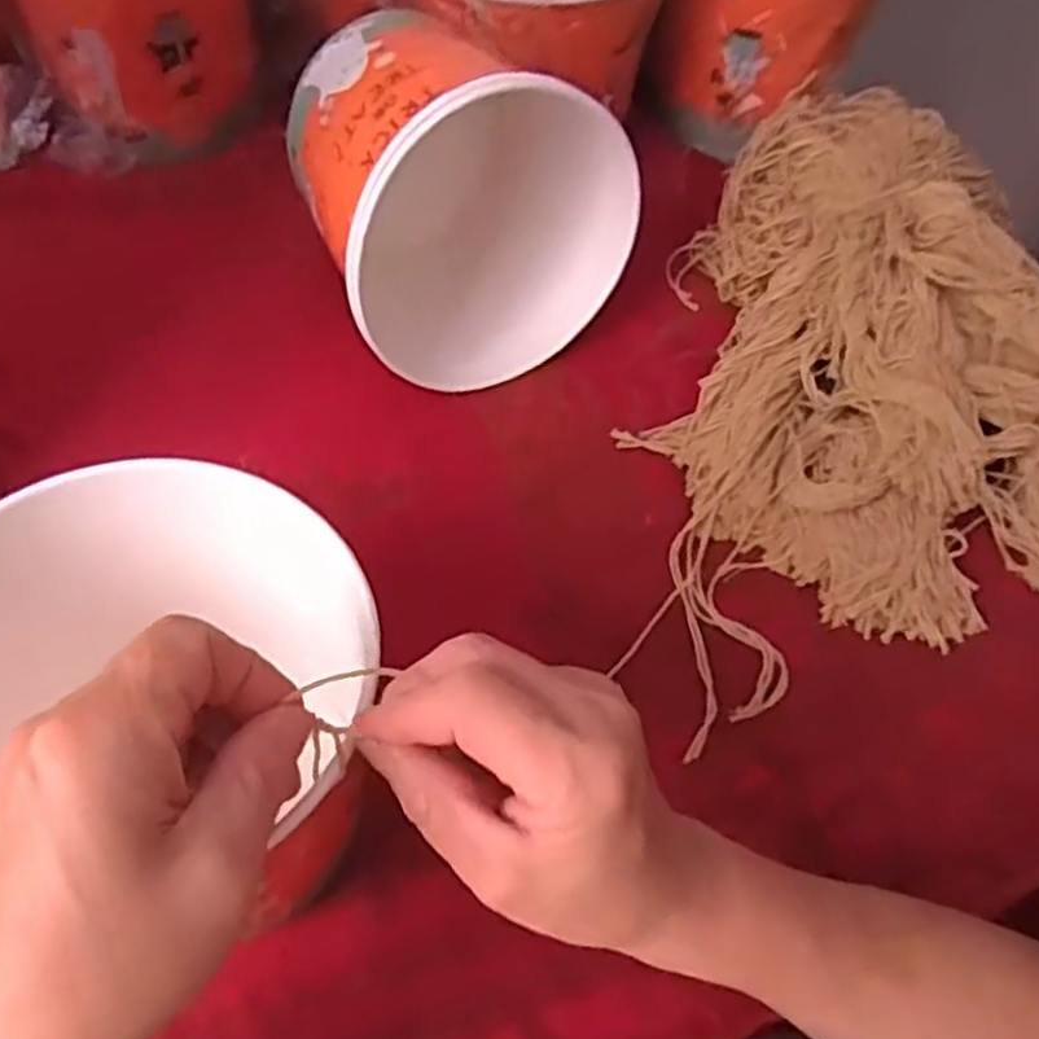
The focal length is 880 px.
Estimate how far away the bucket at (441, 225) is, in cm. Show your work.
Edge pixels: (429, 16), (429, 391)
Physical size ≈ 20.8 cm
Size in the image = 391 - 16 = 375 px
Distance = focal length · physical size / size in the image = 880 · 20.8 / 375 = 48.8 cm
